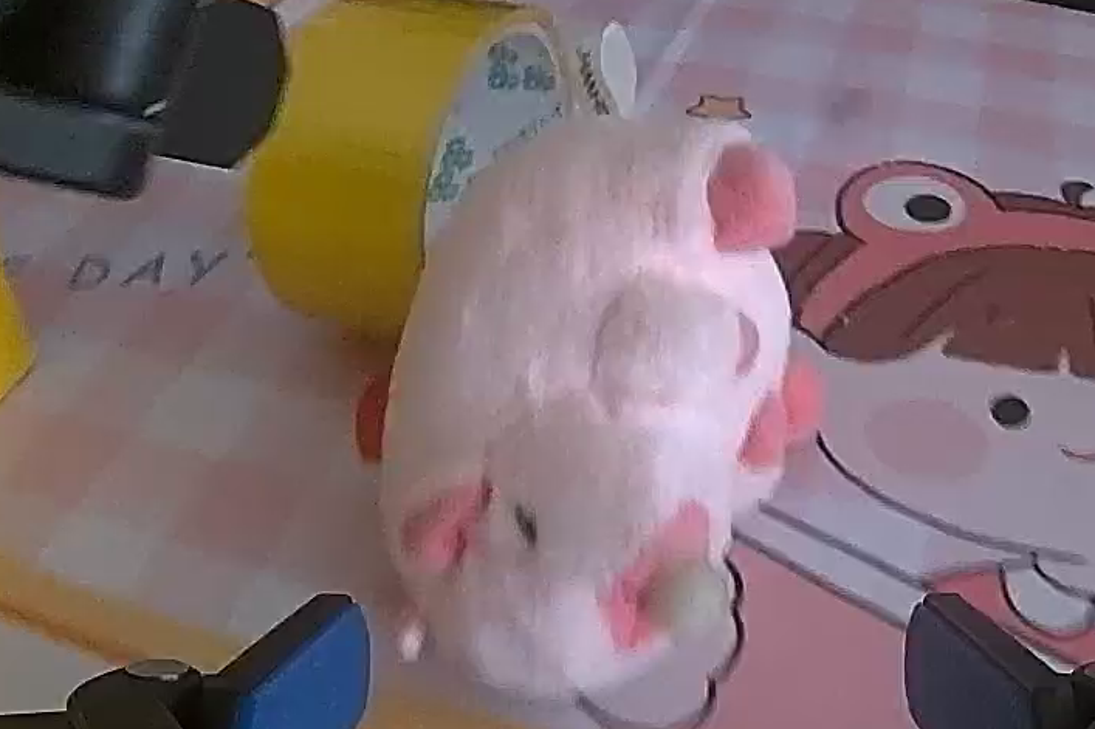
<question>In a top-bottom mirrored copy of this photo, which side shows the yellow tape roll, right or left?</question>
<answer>left</answer>
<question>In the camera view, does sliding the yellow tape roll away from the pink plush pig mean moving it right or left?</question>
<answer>left</answer>
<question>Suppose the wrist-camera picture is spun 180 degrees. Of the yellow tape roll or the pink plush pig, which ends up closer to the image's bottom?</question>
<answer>the yellow tape roll</answer>
